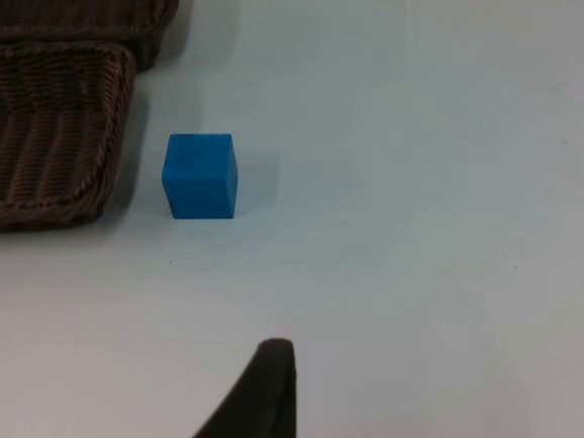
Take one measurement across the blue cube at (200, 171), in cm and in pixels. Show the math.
Actual size ≈ 6.8 cm
Edges: (200, 134), (200, 219)
Size in the image = 219 - 134 = 85 px
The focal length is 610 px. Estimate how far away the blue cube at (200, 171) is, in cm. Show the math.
Depth = focal length · actual size / size in the image = 610 · 6.8 / 85 = 48.8 cm
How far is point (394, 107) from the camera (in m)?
0.587
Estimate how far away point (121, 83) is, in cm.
50.9
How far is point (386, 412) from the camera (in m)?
0.397
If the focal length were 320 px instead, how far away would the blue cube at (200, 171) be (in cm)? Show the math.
Depth = focal length · actual size / size in the image = 320 · 6.8 / 85 = 25.6 cm
